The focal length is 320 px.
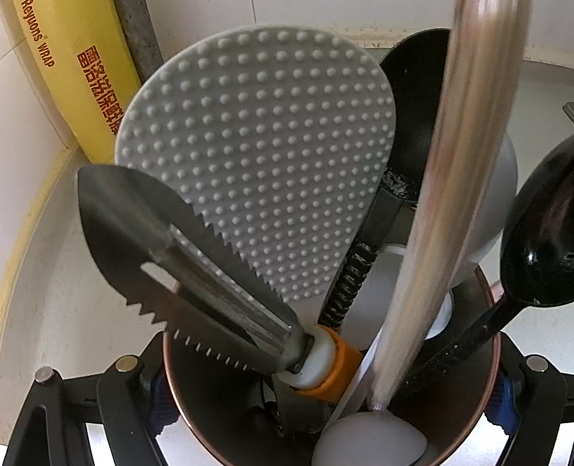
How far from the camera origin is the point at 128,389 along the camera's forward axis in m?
0.072

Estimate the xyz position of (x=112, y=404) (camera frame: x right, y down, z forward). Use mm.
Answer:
(-46, 44, 64)

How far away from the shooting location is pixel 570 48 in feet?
1.063

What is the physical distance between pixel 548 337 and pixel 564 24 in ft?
1.711

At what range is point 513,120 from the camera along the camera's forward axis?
315mm

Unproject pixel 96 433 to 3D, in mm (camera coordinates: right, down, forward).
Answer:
(-152, 154, 178)

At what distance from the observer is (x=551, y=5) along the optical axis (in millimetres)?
277

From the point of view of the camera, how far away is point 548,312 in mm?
185

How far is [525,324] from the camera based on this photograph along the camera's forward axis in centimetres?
18.5

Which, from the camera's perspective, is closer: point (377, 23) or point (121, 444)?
point (121, 444)

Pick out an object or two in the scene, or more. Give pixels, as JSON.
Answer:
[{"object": "grey dotted rice paddle", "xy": [252, 167]}, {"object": "serrated metal peeler", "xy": [164, 250]}, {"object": "long blurred pack", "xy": [475, 63]}, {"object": "white spoon", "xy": [366, 447]}, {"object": "dark round utensil holder", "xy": [444, 433]}]

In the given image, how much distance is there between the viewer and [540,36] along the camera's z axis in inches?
13.01

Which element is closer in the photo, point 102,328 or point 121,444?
point 121,444

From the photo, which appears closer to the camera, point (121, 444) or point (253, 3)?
point (121, 444)

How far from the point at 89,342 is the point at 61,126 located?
0.318 meters

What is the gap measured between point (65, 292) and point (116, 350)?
0.094 m

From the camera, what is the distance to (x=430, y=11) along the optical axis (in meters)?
0.357

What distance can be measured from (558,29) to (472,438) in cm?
60.5
